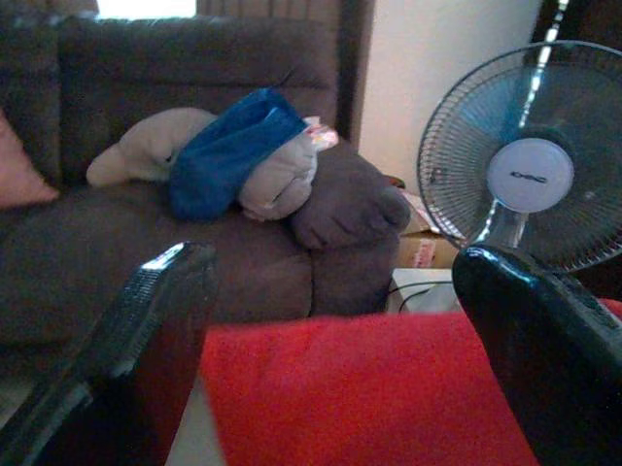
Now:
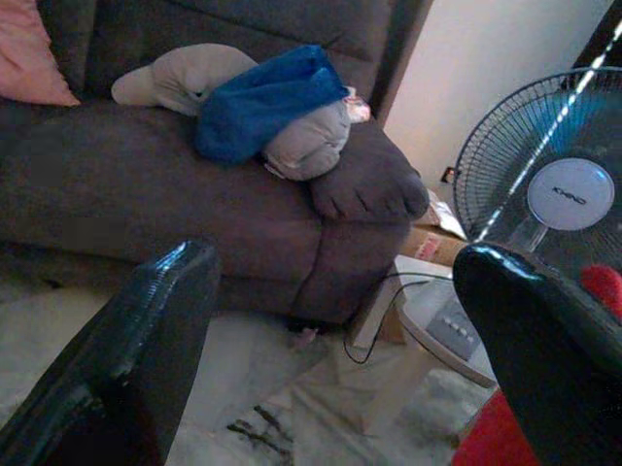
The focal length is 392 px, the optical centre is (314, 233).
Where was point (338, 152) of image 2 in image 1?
[310, 183]
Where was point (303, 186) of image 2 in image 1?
[283, 224]
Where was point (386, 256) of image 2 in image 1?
[381, 274]
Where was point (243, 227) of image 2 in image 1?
[232, 278]
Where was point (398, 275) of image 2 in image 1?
[399, 289]
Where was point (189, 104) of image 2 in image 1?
[160, 171]
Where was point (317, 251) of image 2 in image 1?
[312, 284]
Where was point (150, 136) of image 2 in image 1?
[127, 211]
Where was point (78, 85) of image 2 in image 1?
[55, 178]
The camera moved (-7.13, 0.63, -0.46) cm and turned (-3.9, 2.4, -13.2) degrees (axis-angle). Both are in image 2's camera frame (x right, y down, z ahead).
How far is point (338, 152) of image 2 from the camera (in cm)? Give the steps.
In image 1: (310, 183)
Lens distortion: small
Corrected for the turn = (310, 183) rotated by (3.9, -2.4, 13.2) degrees = (308, 154)
Shift in x = 308 - 338 = -30 px
Pixels from centre = 308 - 314 = -6 px
Depth = (focal length * move right - pixels from centre * move ahead) / shift = (392 * (-7.13) - (-6) * (-0.46)) / (-30) = (-2794.96 - 2.76) / (-30) = -2797.72 / (-30) = 93.3 cm
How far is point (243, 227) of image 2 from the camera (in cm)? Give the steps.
In image 1: (232, 278)
Lens distortion: small
Corrected for the turn = (232, 278) rotated by (3.9, -2.4, 13.2) degrees = (210, 230)
Shift in x = 210 - 243 = -33 px
Pixels from centre = 210 - 314 = -104 px
Depth = (focal length * move right - pixels from centre * move ahead) / shift = (392 * (-7.13) - (-104) * (-0.46)) / (-33) = (-2794.96 - 47.84) / (-33) = -2842.8 / (-33) = 86.1 cm
